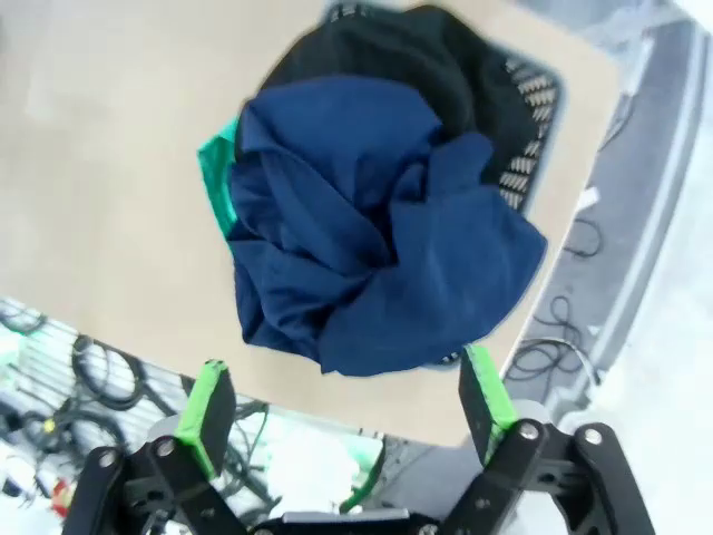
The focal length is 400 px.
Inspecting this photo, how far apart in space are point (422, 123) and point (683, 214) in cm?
160.6

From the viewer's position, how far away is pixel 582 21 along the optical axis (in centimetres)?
106.7

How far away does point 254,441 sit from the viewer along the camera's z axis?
2.457ft

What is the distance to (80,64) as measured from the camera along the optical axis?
1.297ft

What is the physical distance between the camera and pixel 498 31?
0.387 metres

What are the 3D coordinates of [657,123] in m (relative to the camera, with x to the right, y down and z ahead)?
(1.208, -0.622, 1.218)

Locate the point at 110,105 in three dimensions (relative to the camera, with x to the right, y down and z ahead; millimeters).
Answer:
(-313, -220, 417)

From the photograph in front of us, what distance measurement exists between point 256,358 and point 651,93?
1.680 metres

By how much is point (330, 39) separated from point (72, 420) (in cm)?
91.8

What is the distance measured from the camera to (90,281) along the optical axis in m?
0.497

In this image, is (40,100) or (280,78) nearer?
(280,78)

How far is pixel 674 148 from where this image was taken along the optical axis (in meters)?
1.238

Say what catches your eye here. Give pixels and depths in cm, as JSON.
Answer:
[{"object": "black garment", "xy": [379, 56], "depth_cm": 23.3}]

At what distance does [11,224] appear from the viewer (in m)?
0.468

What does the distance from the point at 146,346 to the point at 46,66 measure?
44.2cm

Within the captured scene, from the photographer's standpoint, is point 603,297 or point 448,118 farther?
point 603,297

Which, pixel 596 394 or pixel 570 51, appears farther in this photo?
pixel 596 394

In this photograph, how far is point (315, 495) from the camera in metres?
0.742
